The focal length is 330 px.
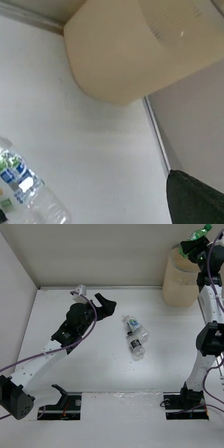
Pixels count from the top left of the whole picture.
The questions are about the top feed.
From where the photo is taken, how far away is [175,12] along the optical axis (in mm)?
537

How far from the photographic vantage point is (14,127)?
1.718ft

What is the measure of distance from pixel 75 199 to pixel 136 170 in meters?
0.199

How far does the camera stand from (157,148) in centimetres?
81.4

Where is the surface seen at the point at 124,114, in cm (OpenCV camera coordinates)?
(2.6, 0.8, 76.7)

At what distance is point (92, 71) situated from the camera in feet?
2.177

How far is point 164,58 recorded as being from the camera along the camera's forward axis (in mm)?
603

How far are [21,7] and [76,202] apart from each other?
0.412 meters

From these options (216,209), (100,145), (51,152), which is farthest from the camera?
(100,145)

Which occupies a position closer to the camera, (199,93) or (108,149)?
(108,149)

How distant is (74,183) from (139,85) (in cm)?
24.1

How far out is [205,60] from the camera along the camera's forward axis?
0.625 meters

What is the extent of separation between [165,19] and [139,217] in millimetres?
371

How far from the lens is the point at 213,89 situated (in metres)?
0.834

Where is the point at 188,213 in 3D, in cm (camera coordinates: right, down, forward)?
(2.8, 3.7, 12.0)

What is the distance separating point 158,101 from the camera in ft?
2.995

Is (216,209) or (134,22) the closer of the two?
(216,209)
